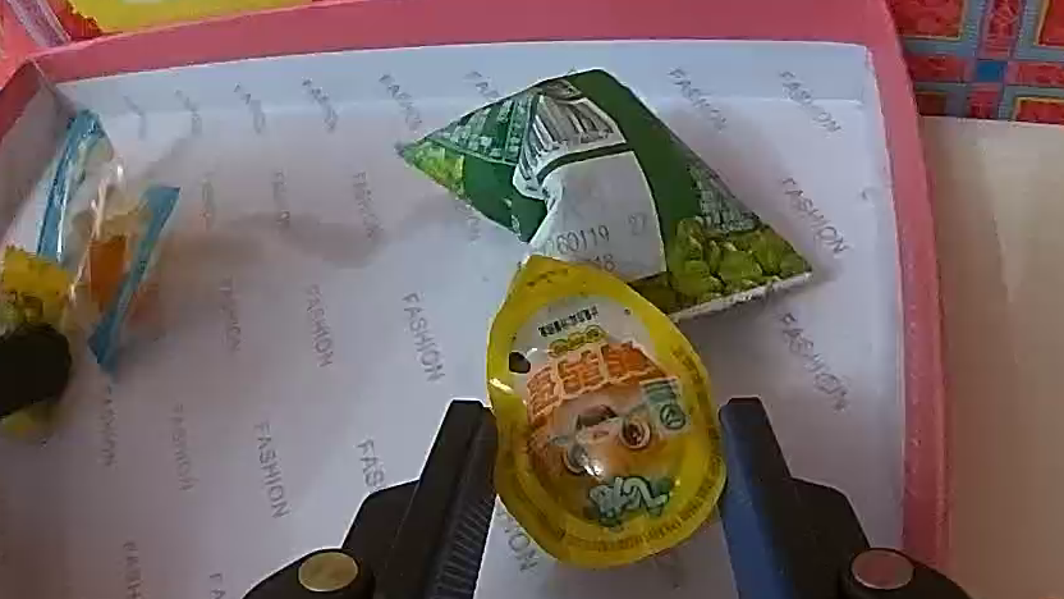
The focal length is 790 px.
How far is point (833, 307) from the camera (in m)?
0.15
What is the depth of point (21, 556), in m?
0.14
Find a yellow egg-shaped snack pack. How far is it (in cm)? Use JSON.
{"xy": [605, 414], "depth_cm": 11.3}
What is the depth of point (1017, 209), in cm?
15.9
